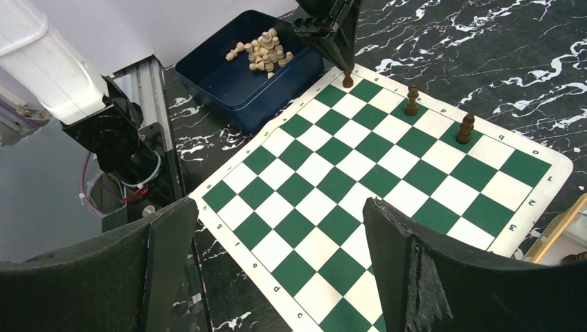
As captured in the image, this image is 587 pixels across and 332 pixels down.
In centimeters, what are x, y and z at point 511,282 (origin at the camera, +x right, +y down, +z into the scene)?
(3.7, 1.9, 5.0)

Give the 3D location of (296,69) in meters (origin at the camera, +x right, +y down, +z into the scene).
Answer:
(0.004, -0.148, 0.446)

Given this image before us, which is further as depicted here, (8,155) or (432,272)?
(8,155)

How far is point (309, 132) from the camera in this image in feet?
1.40

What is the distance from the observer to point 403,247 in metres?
0.10

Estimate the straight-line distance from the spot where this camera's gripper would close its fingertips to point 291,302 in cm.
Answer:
20.3

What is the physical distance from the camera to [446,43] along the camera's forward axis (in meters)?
0.46

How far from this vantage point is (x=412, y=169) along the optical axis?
0.36 metres

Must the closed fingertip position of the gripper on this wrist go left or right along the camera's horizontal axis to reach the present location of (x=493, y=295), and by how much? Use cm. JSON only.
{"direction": "right", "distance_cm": 4.5}

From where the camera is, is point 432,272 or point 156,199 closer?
point 432,272

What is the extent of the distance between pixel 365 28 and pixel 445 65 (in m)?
0.16

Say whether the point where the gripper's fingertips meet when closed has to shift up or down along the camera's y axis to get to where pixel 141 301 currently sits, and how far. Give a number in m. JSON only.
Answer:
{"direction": "down", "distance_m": 0.025}

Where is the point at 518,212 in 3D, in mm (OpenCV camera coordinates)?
(231, 45, 307)

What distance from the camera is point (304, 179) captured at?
1.272 feet

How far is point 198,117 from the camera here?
1.652ft

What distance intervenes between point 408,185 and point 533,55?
0.891 feet

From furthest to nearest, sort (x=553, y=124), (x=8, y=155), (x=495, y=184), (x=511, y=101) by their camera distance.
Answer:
(x=8, y=155) → (x=511, y=101) → (x=553, y=124) → (x=495, y=184)

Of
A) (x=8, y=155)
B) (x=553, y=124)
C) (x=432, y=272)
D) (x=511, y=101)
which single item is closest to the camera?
(x=432, y=272)

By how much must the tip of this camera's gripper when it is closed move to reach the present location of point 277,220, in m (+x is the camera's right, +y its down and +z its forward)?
(-0.013, 0.046, 0.216)

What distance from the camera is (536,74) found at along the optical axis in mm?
393

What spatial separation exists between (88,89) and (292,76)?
0.26 meters

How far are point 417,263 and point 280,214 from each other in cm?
28.9

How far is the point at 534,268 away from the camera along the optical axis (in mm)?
45

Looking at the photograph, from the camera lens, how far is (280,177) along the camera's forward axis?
398 mm

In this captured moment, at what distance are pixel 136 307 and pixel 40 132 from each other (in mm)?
687

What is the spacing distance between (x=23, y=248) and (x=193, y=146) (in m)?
0.29

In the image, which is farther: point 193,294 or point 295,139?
point 295,139
